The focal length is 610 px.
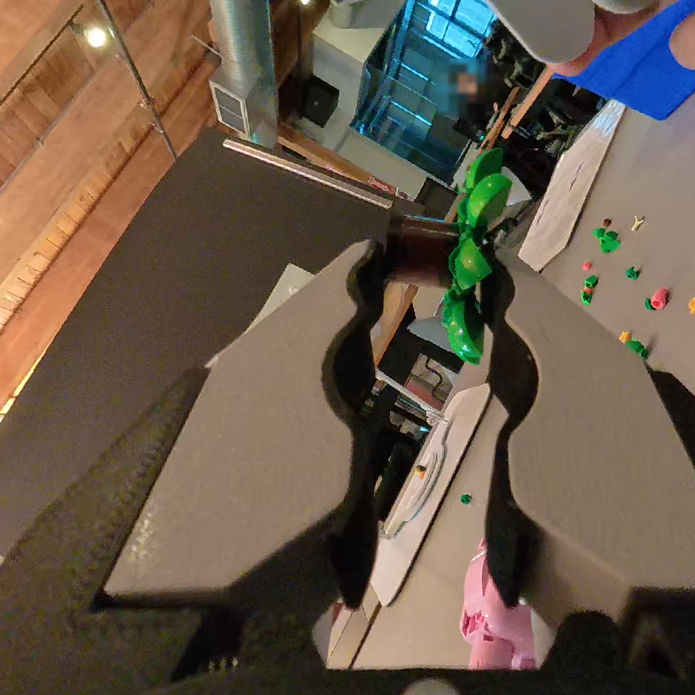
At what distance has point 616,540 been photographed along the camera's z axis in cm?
6.6

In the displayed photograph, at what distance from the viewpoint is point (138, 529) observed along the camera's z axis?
0.249 ft

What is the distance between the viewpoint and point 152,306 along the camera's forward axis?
648 millimetres

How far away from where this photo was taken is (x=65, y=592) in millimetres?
71

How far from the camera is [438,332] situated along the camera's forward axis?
1.967 metres

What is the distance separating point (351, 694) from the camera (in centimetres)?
5.5

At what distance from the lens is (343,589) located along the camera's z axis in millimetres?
75

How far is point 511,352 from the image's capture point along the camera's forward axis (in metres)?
0.099
